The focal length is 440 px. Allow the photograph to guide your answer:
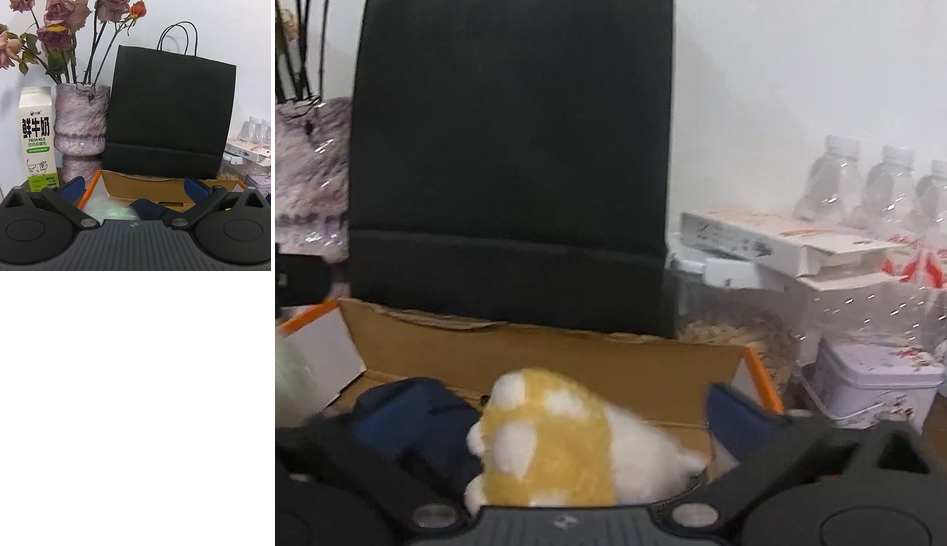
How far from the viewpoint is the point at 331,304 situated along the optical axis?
0.306 metres

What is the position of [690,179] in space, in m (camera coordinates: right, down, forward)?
(0.073, -0.084, 0.393)

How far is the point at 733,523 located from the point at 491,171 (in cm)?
28.0

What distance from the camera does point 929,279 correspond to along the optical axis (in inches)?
13.20

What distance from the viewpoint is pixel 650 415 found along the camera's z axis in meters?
0.311

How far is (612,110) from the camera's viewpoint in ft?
0.883

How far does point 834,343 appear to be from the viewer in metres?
0.323

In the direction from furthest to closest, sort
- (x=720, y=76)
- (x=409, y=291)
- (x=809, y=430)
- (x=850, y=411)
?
(x=720, y=76)
(x=409, y=291)
(x=850, y=411)
(x=809, y=430)

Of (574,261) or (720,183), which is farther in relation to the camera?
(720,183)

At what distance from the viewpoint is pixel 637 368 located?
0.302 meters

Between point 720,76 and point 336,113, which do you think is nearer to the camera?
point 336,113

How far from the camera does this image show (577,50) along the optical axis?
263 mm

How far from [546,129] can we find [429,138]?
0.090 m

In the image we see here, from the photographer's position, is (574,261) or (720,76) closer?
(574,261)

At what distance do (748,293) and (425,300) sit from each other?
242 millimetres

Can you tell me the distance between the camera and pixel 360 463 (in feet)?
0.202

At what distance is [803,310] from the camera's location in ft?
0.995

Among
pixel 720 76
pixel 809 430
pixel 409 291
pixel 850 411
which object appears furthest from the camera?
pixel 720 76

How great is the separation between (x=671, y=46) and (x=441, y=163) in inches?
7.06

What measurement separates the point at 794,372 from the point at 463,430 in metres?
0.280

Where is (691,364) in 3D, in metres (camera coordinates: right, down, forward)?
(0.056, 0.062, 0.297)

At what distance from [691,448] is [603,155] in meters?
0.206

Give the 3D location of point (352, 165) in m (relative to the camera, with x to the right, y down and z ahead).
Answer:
(-0.205, -0.089, 0.304)
